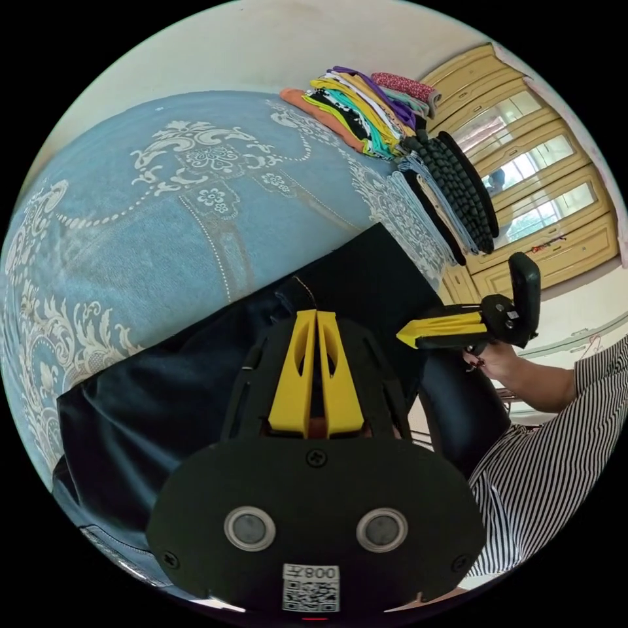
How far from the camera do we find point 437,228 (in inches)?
18.31

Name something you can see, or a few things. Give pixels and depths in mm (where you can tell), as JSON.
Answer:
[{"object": "blue patterned bedspread", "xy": [150, 216]}, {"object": "black pants", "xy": [196, 392], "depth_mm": 130}]

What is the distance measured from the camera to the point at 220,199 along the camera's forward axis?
19.3cm

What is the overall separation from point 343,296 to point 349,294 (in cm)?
1.0

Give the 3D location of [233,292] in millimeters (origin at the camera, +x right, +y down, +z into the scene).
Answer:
(-86, -28, 180)

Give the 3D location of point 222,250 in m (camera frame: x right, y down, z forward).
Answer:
(-0.106, -0.077, 0.182)

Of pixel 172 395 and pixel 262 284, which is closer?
pixel 172 395

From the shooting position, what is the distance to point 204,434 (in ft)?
0.402

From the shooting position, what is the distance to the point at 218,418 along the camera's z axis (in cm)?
13.4

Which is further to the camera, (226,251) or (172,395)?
(226,251)

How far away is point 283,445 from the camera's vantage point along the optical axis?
0.164 ft

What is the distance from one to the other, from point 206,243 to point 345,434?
218 mm

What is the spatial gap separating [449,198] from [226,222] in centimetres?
56.7

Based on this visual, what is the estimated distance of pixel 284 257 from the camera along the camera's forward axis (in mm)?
217

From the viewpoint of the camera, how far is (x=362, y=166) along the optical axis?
0.409 m

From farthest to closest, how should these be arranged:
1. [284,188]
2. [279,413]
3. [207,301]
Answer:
1. [284,188]
2. [207,301]
3. [279,413]

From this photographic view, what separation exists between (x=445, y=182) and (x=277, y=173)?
0.463 m

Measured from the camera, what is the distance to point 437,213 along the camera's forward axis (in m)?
0.441
